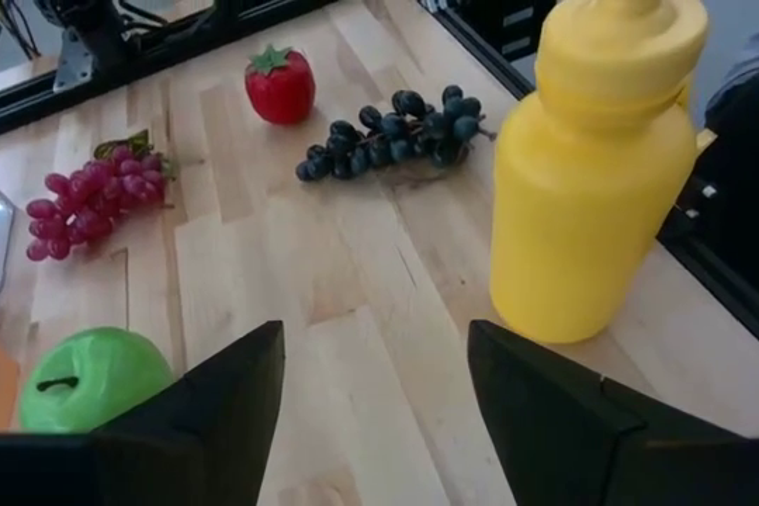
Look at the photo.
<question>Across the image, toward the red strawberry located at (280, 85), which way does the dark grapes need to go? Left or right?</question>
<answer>left</answer>
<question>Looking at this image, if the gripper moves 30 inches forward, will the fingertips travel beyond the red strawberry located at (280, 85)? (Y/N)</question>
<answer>Y</answer>
